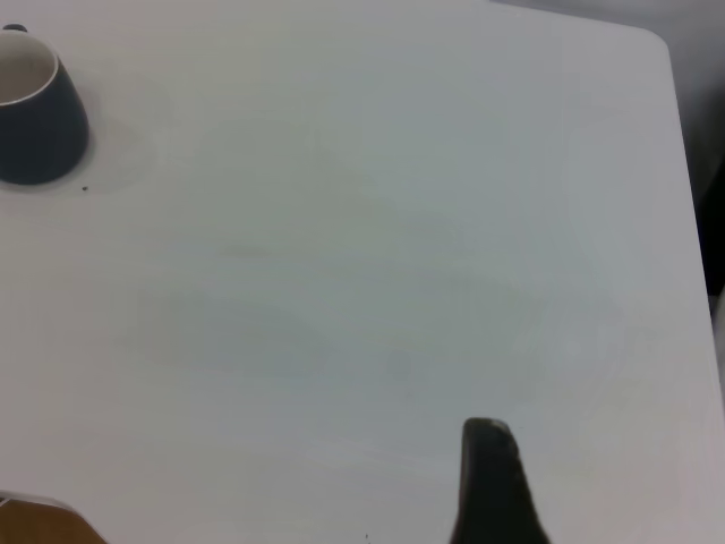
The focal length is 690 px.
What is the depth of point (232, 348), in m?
0.50
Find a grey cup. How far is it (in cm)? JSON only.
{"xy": [40, 136], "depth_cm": 50.4}
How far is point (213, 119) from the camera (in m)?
0.59
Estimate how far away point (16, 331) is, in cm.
48.6
